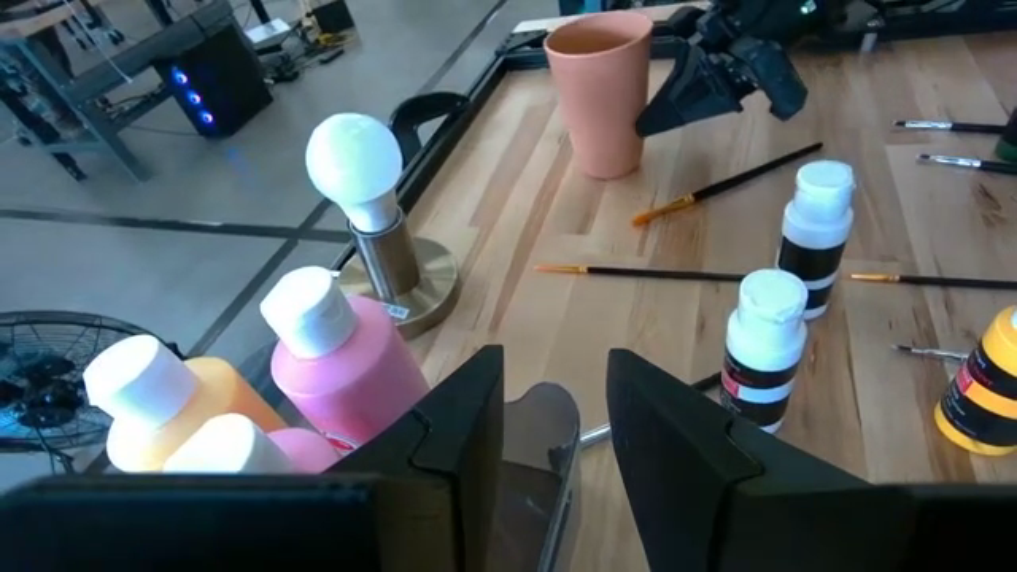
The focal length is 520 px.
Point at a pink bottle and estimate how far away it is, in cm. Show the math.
Location: (347, 375)
Edges: (286, 395), (385, 309)
Span in the image = √((385 - 286)² + (395 - 309)²) = 131 px
True span ≈ 4.8 cm
Distance from the camera = focal length · true span / span in the image = 520 · 4.8 / 131 = 19.1 cm
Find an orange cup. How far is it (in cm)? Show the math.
Location: (598, 108)
Edges: (558, 91), (645, 97)
Span in the image = √((645 - 558)² + (97 - 91)²) = 87 px
True span ≈ 7.1 cm
Distance from the camera = focal length · true span / span in the image = 520 · 7.1 / 87 = 42.4 cm
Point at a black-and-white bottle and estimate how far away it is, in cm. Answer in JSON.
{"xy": [817, 212], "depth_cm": 26.9}
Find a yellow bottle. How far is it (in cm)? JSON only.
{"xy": [161, 394], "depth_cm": 17.6}
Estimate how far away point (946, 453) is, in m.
0.250
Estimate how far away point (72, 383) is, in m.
1.250
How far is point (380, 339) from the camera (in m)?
0.196
